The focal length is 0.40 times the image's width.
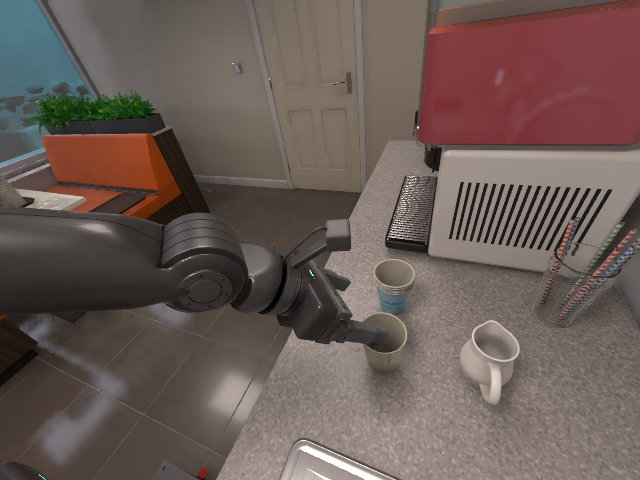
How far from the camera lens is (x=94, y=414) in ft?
4.62

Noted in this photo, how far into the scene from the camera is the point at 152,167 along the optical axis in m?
2.25

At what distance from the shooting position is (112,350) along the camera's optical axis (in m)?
1.70

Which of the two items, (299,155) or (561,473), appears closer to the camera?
(561,473)

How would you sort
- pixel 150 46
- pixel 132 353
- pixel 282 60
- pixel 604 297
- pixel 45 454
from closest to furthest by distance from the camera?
pixel 604 297
pixel 45 454
pixel 132 353
pixel 282 60
pixel 150 46

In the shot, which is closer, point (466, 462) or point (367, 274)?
point (466, 462)

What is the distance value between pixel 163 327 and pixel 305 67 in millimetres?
2237

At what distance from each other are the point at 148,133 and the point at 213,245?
2567 millimetres

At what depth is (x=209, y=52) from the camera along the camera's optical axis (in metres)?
2.45

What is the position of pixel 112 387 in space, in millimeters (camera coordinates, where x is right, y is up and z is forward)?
(-1154, -820, 1511)

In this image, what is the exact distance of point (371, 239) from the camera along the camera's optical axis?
2.586 feet

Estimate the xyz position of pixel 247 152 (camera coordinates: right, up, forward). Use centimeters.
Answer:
(-79.8, 96.3, 299.1)

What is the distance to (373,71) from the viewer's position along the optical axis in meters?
2.07

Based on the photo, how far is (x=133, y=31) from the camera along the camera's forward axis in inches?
101.89

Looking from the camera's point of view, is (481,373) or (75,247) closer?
(75,247)

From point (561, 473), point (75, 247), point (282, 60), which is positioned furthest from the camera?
point (282, 60)

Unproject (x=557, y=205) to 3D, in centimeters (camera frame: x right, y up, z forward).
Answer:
(43.9, 6.4, 50.2)

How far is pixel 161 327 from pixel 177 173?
1.38 meters

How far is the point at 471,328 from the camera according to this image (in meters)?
0.54

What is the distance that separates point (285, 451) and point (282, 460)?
0.038 ft

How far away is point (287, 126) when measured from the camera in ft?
8.61

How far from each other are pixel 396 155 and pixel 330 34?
1.44 meters

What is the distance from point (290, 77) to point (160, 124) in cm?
116.4
